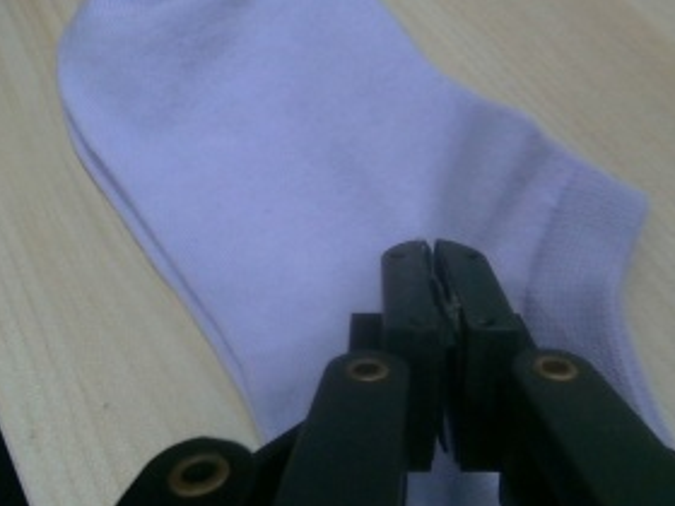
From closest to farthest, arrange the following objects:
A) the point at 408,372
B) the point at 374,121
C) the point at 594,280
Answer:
1. the point at 408,372
2. the point at 594,280
3. the point at 374,121

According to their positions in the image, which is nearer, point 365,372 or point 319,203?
point 365,372

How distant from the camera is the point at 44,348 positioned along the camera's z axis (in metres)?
0.123

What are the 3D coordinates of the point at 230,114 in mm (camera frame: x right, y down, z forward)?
(-24, -32, 122)

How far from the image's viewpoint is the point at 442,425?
7.6 centimetres

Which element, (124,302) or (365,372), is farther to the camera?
(124,302)

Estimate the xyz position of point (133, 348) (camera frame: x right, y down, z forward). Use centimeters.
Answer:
(-4.5, 2.1, 12.1)

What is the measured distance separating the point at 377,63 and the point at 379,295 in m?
0.060

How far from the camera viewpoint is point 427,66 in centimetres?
12.6

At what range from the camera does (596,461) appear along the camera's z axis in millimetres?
49

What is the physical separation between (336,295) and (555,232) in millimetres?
44

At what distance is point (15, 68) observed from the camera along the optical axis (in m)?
0.154

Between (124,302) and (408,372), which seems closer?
(408,372)

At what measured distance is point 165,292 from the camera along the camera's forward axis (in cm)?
12.4

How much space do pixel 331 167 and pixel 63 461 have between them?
83 millimetres

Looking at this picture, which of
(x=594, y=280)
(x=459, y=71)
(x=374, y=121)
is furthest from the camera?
(x=459, y=71)

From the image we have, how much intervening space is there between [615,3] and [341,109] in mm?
92

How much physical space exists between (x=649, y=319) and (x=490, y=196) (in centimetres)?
4.8

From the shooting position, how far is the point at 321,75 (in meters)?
0.125

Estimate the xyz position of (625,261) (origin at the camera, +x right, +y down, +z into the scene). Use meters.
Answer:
(0.064, 0.002, 0.112)

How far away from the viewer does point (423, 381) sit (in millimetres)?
71

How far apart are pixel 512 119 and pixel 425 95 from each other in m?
0.021

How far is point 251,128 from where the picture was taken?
0.119 metres
